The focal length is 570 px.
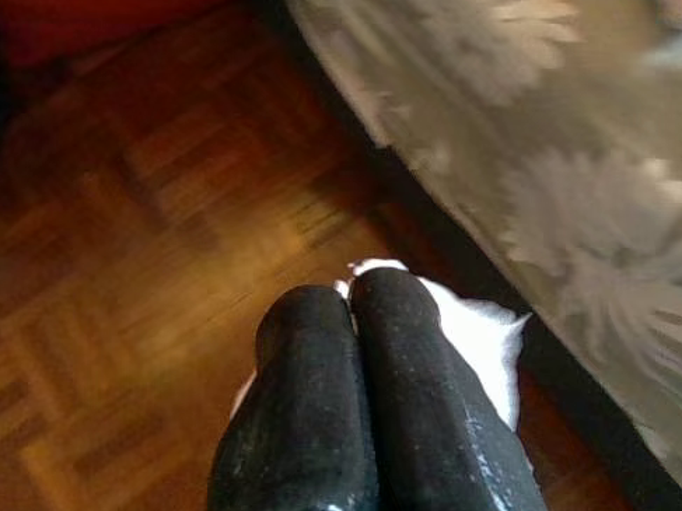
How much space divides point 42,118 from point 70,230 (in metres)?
0.179

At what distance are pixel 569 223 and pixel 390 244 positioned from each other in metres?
0.367

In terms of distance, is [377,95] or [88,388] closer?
[377,95]

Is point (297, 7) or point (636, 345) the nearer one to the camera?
point (636, 345)

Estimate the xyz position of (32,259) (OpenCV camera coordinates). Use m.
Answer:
(-0.427, 0.006, 0.779)

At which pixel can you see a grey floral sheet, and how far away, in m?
(566, 146), 0.349 m

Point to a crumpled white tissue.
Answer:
(479, 346)

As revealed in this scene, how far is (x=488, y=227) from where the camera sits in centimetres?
49.5

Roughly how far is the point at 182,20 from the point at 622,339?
735mm

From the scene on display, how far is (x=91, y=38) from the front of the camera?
32.00 inches

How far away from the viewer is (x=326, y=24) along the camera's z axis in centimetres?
50.7

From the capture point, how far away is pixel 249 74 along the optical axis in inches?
32.12

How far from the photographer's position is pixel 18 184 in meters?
0.808

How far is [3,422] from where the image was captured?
2.274ft

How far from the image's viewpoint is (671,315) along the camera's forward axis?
354 millimetres

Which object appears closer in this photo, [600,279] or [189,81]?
[600,279]

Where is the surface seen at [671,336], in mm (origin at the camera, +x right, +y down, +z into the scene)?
(214, 53, 365)

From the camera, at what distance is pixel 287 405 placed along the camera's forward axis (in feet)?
0.199

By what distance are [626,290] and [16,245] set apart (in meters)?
0.766
